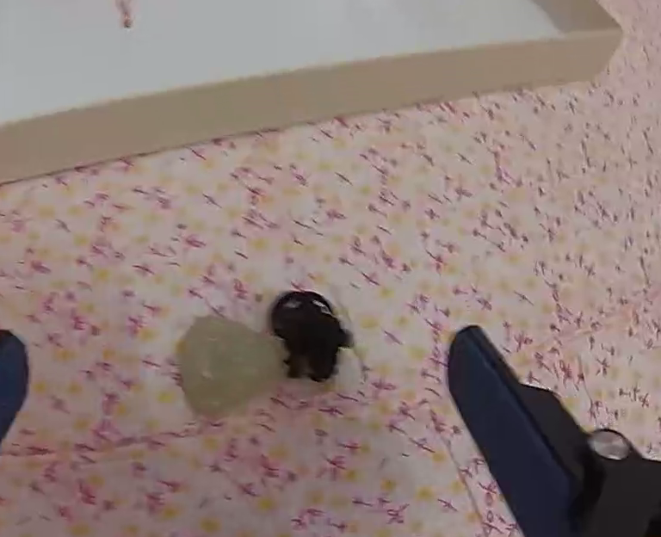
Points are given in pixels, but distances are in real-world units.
The direct distance between point (60, 52) and point (280, 75) works out to 12 cm.
The camera is separated from point (280, 75) by 18 cm.
As far as I can tell, point (326, 312) is 17 cm from the camera.
Along the camera's viewing axis, point (491, 96) is 25 cm out.
In the depth comparison of point (60, 52) and point (296, 296), the closer one is point (296, 296).
Point (311, 68) has a depth from the camera of 19 cm.
Straight-line distance, point (326, 312) to point (301, 225): 4 cm.
The distance from the camera to point (301, 225) is 20 cm.
